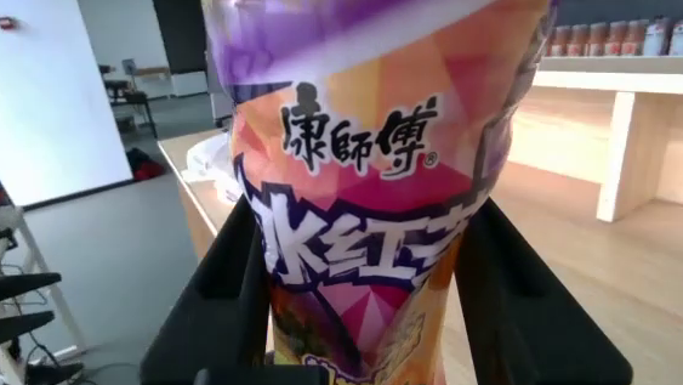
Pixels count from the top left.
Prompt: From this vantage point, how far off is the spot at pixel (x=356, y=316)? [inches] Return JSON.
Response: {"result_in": 3.6}

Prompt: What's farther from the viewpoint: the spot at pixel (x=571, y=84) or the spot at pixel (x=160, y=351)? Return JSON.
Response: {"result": "spot at pixel (x=571, y=84)"}

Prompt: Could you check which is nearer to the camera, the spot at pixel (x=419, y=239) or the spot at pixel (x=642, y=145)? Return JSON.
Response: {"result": "spot at pixel (x=419, y=239)"}

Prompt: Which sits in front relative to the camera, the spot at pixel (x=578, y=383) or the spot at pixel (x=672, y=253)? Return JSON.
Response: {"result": "spot at pixel (x=578, y=383)"}

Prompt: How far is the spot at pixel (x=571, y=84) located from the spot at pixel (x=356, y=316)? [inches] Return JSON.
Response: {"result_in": 19.2}

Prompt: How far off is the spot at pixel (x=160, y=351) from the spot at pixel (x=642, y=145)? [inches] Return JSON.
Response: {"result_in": 22.3}

